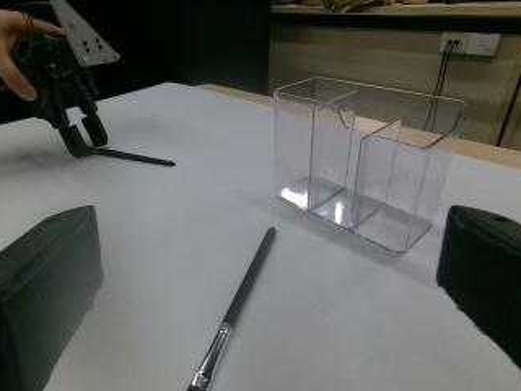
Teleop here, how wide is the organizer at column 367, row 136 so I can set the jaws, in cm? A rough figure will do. 13 cm.
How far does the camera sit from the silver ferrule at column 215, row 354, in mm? 192 mm.
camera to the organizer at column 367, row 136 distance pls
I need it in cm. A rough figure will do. 23 cm.
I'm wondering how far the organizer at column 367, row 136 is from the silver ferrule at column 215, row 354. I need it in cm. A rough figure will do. 16 cm.
